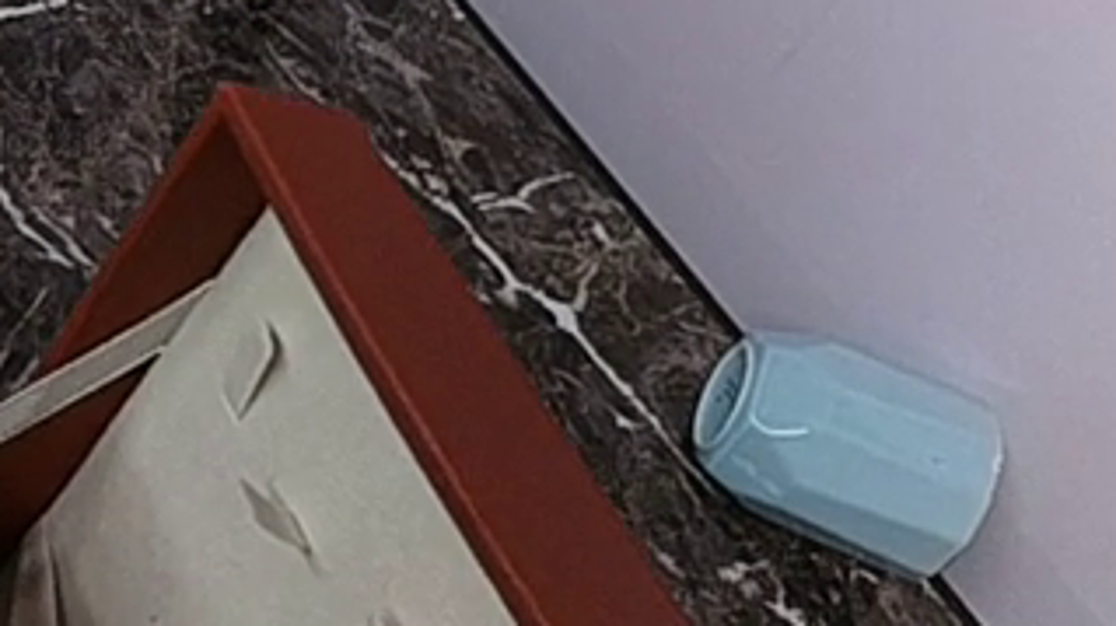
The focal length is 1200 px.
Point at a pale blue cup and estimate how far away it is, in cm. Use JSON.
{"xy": [855, 452], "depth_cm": 44.5}
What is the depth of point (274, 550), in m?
0.178
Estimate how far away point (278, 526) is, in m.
0.178
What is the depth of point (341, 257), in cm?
16.3
